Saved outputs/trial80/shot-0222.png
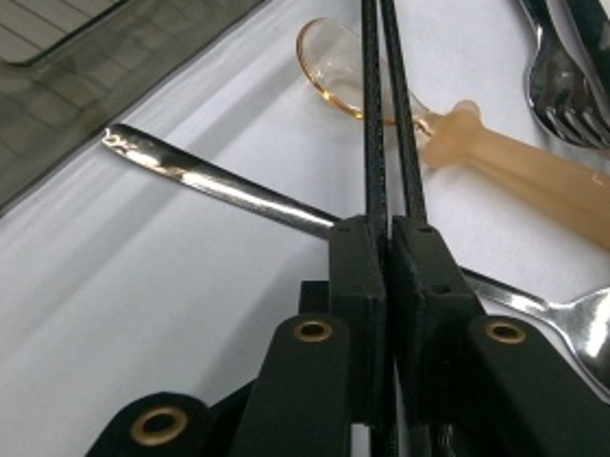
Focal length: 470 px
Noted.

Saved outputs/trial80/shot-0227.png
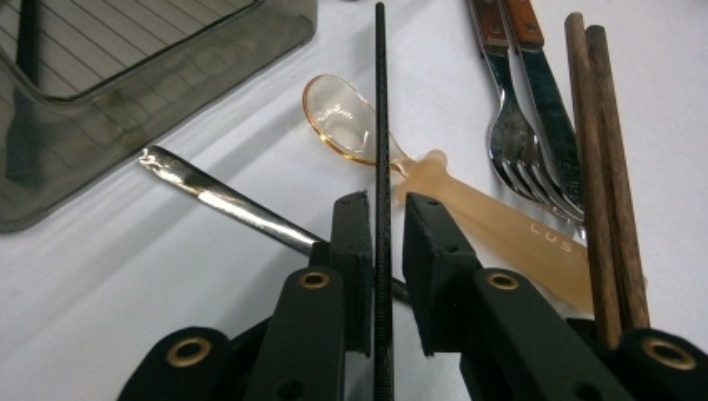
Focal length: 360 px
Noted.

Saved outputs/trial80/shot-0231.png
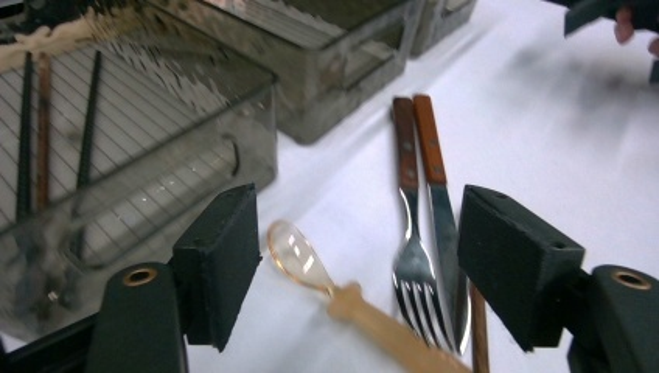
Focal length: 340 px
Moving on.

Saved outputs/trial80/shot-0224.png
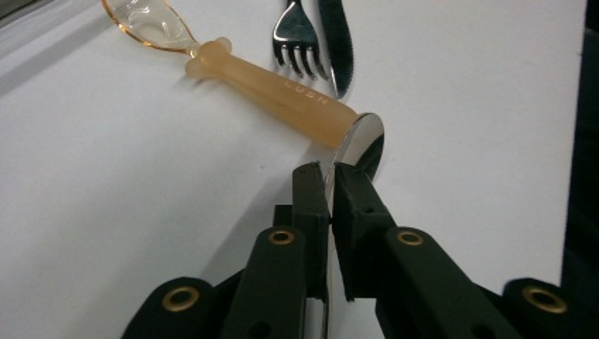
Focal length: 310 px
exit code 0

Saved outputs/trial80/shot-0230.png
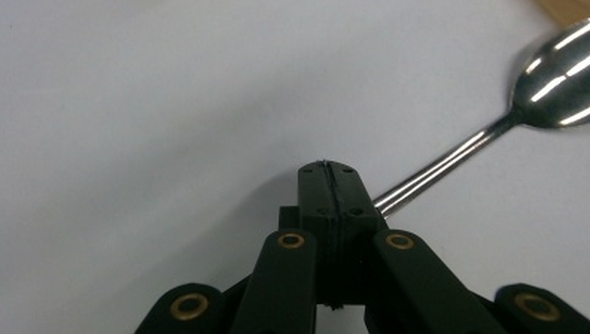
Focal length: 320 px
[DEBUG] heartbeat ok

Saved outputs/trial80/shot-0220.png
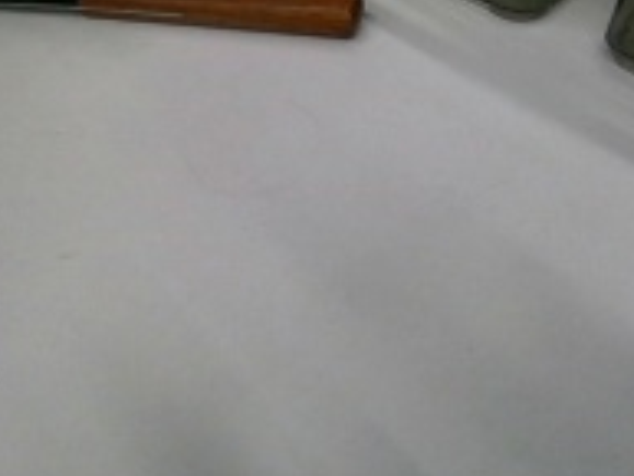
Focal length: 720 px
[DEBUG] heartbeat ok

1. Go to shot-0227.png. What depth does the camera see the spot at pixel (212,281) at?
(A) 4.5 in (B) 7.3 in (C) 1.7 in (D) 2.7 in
A
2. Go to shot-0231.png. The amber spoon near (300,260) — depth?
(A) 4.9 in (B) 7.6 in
B
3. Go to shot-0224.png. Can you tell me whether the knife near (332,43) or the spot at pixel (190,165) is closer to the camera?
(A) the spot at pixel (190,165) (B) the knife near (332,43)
A
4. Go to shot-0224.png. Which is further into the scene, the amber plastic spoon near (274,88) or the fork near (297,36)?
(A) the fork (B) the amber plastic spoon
A
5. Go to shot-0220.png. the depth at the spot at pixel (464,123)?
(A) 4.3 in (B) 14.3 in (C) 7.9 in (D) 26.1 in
C
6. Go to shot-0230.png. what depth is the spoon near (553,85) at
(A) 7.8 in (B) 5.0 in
B
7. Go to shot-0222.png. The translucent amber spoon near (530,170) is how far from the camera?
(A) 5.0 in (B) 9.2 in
A
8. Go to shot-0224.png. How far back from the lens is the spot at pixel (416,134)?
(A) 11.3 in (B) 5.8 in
B
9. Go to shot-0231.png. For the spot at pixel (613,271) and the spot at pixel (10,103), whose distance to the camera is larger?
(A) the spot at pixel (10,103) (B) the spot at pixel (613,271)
A
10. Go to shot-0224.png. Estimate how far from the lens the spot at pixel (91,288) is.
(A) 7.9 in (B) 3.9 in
B
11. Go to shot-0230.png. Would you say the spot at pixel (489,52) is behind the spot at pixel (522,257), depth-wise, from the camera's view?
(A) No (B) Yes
B
